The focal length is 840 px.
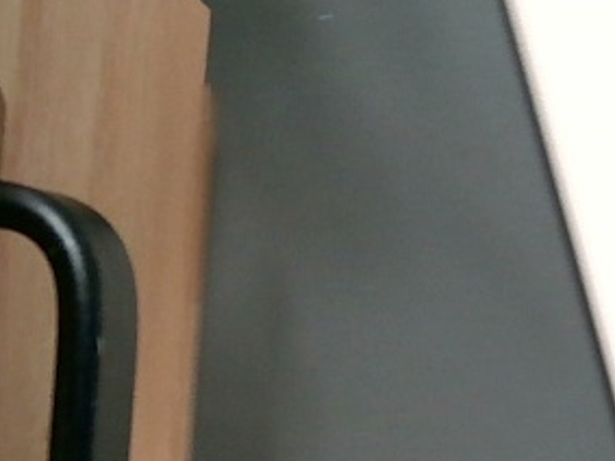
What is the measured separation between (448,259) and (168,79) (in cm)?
16.0

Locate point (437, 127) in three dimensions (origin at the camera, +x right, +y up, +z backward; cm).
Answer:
(6.0, 4.7, -38.6)

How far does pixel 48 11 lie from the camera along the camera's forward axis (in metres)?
0.19

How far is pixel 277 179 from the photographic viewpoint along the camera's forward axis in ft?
1.33

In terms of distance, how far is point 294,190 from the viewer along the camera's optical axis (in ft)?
1.32

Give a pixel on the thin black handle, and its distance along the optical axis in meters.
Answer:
(81,431), 0.124 meters

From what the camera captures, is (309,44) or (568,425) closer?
(568,425)

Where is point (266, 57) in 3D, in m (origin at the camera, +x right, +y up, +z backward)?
(-0.019, 0.082, -0.413)

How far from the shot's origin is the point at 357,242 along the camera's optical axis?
0.39m

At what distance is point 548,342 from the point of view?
36.5cm

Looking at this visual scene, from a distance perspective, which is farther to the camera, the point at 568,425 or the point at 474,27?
the point at 474,27

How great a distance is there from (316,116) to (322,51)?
0.101 ft

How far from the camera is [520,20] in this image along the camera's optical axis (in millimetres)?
377

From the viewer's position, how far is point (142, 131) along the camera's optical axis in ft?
0.85

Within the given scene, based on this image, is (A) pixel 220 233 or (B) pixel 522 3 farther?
(A) pixel 220 233

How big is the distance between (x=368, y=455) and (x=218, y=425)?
76 mm

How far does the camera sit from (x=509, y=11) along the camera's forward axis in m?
0.38

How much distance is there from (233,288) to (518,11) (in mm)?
184
